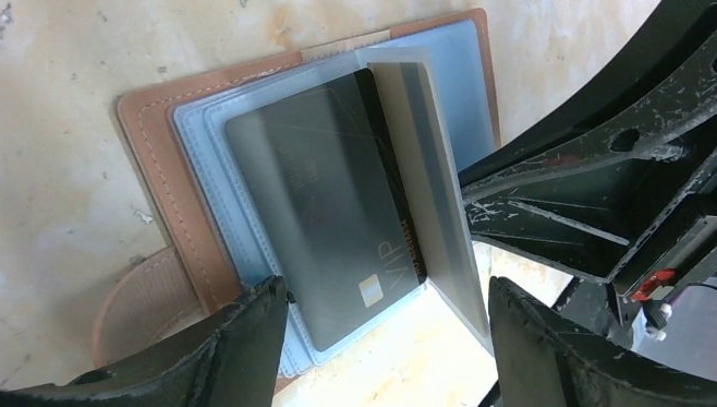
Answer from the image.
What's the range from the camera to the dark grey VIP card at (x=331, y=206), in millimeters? Its depth is about 164 millimeters.
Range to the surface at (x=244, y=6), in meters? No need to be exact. Looks like 0.15 meters.
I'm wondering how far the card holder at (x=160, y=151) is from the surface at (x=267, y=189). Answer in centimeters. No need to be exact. The distance is about 3 centimeters.
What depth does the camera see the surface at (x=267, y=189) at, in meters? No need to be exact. 0.15 meters or so.
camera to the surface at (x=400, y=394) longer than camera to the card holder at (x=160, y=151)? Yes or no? Yes
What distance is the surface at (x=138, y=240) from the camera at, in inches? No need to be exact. Somewhere near 5 inches.
